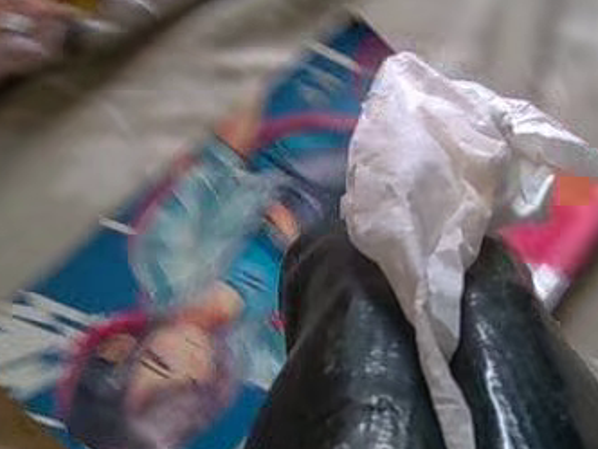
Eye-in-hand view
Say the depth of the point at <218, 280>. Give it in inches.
10.7 in
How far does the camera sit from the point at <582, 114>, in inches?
12.6 in
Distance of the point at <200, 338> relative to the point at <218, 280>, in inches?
0.9 in
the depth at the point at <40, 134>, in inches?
12.7 in
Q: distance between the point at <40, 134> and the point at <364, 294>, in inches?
11.2 in
